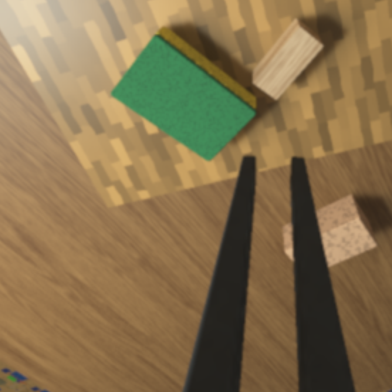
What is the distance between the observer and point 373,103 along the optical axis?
31.8cm

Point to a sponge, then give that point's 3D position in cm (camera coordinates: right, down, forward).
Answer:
(185,96), at (-0.9, -8.2, 30.8)

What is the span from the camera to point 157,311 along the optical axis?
21.29 inches

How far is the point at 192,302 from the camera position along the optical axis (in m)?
0.524

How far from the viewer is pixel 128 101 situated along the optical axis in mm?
318

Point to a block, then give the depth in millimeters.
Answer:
(286, 58), 276 millimeters

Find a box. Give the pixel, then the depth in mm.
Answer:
(340, 231), 372 mm

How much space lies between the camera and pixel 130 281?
51.0 cm

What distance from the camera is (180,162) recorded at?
0.388m

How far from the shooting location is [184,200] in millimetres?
421

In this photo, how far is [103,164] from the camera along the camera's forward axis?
1.314 feet

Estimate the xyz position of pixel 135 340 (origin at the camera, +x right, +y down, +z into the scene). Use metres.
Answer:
(-0.074, 0.184, 0.583)
